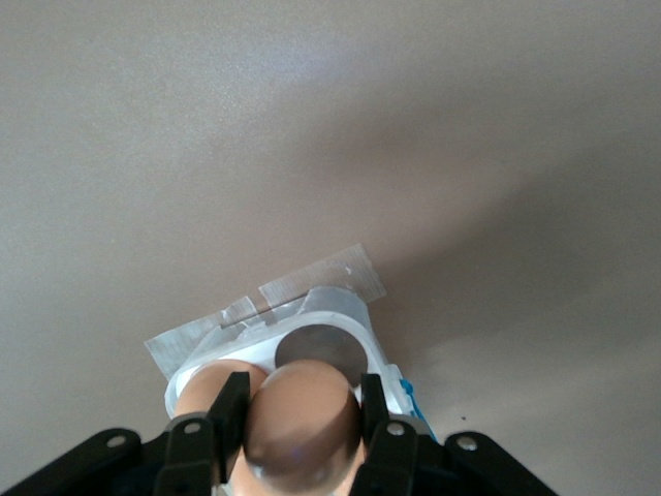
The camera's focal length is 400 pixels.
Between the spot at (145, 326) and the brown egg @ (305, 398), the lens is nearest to the brown egg @ (305, 398).
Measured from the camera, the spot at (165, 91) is 0.175 metres away.
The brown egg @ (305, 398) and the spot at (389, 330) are 0.079 metres apart.
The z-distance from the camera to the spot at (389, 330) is 0.208 metres.
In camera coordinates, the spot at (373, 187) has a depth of 0.184 metres.
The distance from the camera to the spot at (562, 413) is 0.219 metres.
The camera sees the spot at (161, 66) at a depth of 0.171 metres.
